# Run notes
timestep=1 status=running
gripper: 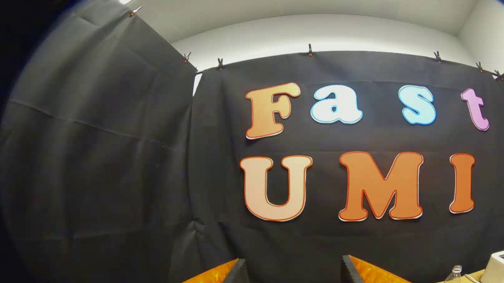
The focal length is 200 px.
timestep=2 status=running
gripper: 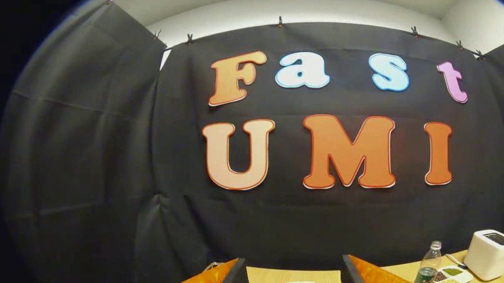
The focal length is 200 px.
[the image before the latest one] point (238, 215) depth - 849 millimeters
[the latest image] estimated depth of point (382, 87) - 693 millimeters
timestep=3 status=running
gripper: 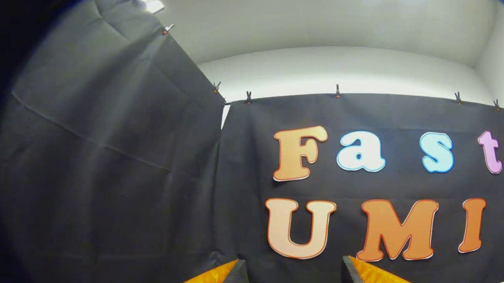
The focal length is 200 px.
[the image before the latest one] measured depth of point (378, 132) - 650 millimeters
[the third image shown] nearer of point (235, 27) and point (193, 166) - Point (193, 166)
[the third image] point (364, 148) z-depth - 846 millimeters
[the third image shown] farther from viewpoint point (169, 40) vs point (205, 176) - Point (205, 176)
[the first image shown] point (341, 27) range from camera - 1832 millimeters
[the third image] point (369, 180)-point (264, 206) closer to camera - Point (369, 180)
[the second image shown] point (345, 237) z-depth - 611 millimeters
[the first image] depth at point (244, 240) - 798 millimeters
